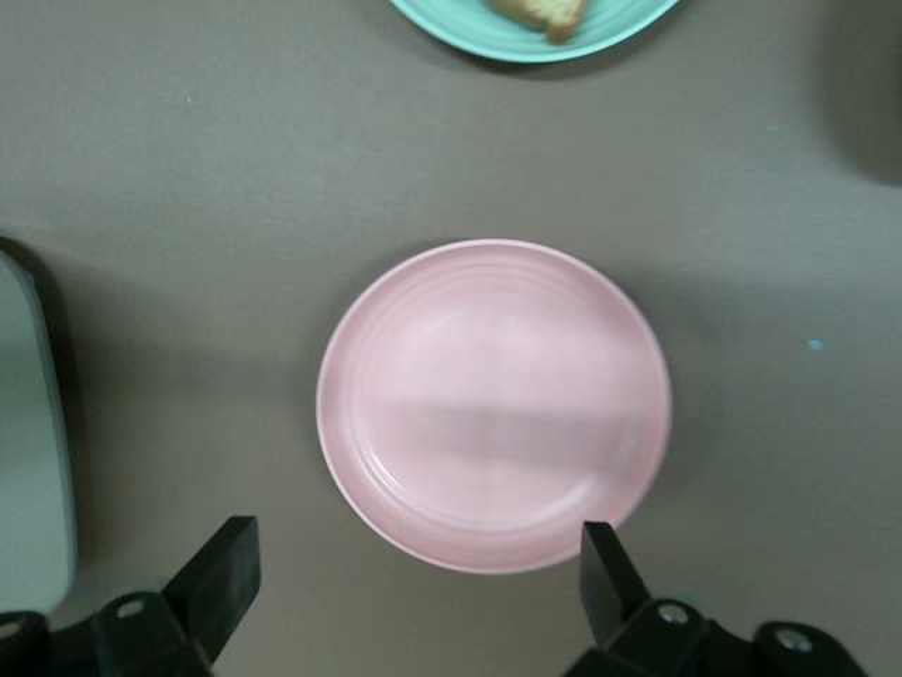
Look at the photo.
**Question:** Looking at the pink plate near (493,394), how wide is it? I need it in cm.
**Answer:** About 20.2 centimetres, judging by the image.

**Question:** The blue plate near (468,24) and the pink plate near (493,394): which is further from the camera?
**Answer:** The pink plate, by depth.

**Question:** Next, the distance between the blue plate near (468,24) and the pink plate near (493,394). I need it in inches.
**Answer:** They're about 7.9 inches apart.

